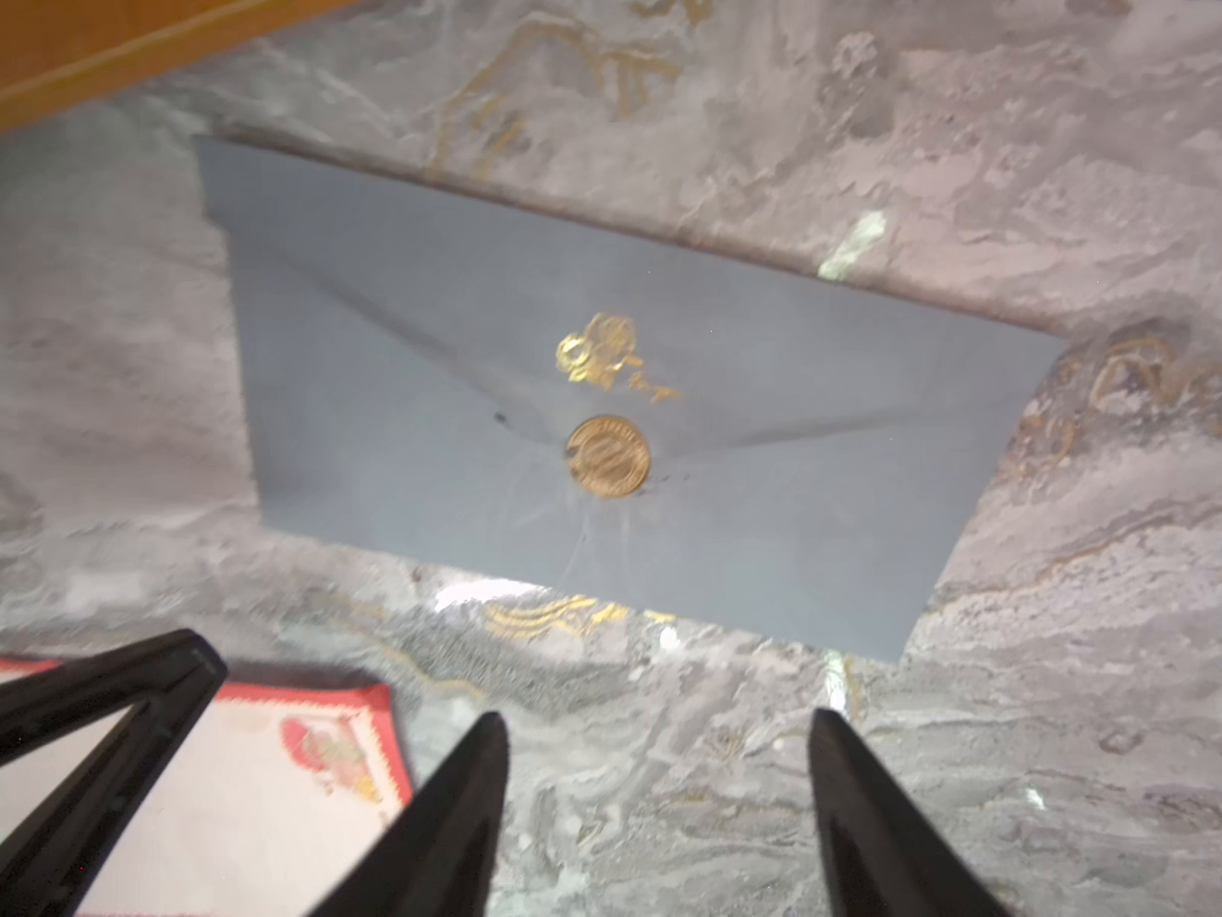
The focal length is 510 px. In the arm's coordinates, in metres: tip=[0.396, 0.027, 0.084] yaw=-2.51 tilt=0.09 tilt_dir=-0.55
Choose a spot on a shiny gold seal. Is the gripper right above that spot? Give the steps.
Shiny gold seal: pixel (607, 458)
Going straight down, the gripper lands at: (665, 531)
Offset right in the image ≈ -0.018 m
Offset up in the image ≈ 0.023 m
Image right, in the arm's axes = (cos(yaw), sin(yaw)) = (cos(-2.51), sin(-2.51)) = (-0.807, -0.590)
Image up, in the arm's axes = (-sin(yaw), cos(yaw)) = (0.590, -0.807)
Move = offset right × image right + offset up × image up = -0.018 × (-0.807, -0.590) + 0.023 × (0.590, -0.807) = (0.028, -0.008) m
New position = tip + move = (0.396, 0.027) + (0.028, -0.008) = (0.424, 0.019) m
Length of the move = √(0.028² + (-0.008)²) = 0.029 m
Lined up (within 0.02 m)? 0.029 ≥ 0.02, so no
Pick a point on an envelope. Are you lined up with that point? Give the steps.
Envelope: pixel (474, 317)
Going straight down, the gripper lands at: (665, 531)
Offset right in the image ≈ -0.053 m
Offset up in the image ≈ 0.061 m
Image right, in the arm's axes = (cos(yaw), sin(yaw)) = (cos(-2.51), sin(-2.51)) = (-0.807, -0.590)
Image up, in the arm's axes = (-sin(yaw), cos(yaw)) = (0.590, -0.807)
Move = offset right × image right + offset up × image up = -0.053 × (-0.807, -0.590) + 0.061 × (0.590, -0.807) = (0.079, -0.018) m
New position = tip + move = (0.396, 0.027) + (0.079, -0.018) = (0.475, 0.009) m
Length of the move = √(0.079² + (-0.018)²) = 0.081 m
Lined up (within 0.02 m)? 0.081 ≥ 0.02, so no
